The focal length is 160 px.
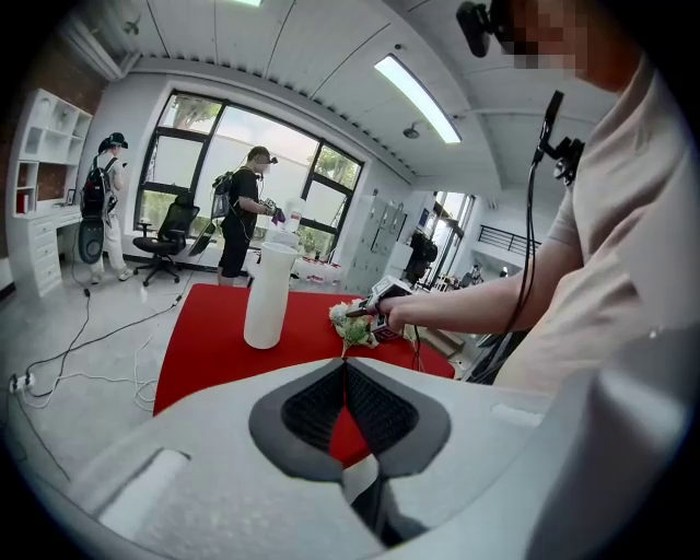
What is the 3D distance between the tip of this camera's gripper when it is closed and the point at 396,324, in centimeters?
28.8

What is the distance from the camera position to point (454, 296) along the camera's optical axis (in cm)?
30.1

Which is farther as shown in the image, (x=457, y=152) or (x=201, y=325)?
(x=457, y=152)

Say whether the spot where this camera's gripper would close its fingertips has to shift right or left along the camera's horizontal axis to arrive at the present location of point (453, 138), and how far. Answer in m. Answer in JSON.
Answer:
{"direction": "right", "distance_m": 1.163}

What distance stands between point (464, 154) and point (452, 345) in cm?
297.1

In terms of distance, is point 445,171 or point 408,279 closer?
point 445,171

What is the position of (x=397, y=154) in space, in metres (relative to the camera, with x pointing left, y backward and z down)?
(-1.001, -2.736, -2.416)

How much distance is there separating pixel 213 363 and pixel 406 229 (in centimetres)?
409.8

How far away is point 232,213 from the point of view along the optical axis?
4.140 feet

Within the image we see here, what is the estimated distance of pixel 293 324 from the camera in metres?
0.497

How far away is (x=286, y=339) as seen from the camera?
0.419 metres

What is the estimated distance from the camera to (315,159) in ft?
8.237

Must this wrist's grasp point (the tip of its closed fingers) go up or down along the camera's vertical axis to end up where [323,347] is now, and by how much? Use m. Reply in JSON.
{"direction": "down", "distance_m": 0.142}

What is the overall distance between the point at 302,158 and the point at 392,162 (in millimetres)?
1744

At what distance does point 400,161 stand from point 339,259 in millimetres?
2448

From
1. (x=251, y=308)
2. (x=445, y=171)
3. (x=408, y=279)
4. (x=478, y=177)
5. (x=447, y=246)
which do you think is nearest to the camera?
(x=251, y=308)

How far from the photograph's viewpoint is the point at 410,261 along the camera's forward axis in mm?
3820

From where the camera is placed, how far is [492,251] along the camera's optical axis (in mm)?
4869

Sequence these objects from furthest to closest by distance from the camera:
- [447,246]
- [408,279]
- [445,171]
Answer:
[447,246] > [408,279] > [445,171]

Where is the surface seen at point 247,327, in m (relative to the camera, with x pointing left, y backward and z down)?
(0.224, -0.335, 0.113)

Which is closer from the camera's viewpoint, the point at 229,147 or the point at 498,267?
the point at 229,147

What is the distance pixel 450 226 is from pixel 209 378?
6013 mm

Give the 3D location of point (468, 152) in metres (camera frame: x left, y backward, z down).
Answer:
(-1.788, -1.749, -1.836)

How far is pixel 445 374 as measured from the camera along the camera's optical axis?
0.464m

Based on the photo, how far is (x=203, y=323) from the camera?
13.52 inches

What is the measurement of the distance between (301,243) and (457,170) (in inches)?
128.52

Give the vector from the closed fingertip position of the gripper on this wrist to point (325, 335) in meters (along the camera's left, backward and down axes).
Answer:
(0.074, -0.390, 0.127)
